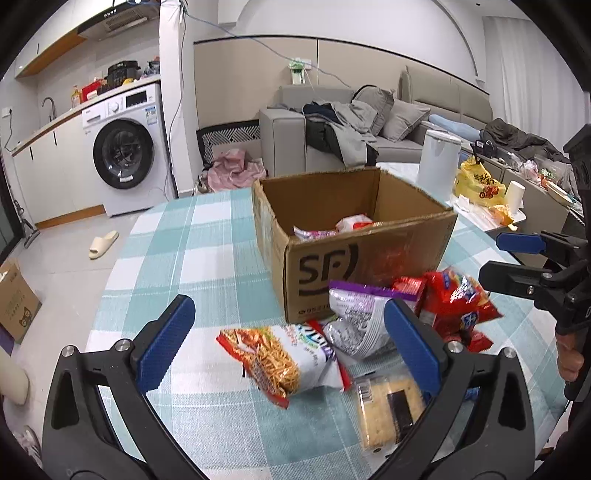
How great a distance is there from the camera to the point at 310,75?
2.063m

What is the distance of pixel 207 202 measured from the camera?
0.569 m

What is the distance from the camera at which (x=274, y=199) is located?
1.169 feet

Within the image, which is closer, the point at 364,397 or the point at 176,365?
the point at 364,397

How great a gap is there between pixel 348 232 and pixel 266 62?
246.1 cm

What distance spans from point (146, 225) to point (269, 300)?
379 millimetres

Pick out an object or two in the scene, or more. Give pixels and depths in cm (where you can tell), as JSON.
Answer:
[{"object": "table", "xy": [206, 236], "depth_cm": 44.0}, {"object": "white noodle-stick bag", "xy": [284, 357], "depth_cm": 16.9}, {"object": "clear cracker pack", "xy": [388, 410]}]

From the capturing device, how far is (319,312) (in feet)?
0.865

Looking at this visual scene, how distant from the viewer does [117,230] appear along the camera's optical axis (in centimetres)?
149.9

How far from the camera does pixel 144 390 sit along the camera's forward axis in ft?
0.169

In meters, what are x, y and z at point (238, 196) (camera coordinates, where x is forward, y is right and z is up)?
(0.584, -0.135, 0.089)

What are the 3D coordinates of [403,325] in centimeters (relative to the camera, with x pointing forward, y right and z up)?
(8.5, 5.0, -4.2)

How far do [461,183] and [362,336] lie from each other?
1.013 m

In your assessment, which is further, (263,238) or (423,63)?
(423,63)

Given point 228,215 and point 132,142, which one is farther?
point 132,142

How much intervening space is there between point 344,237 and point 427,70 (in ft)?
11.680

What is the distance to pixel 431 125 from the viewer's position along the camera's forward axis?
6.165 feet

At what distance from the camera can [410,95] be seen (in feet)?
7.396
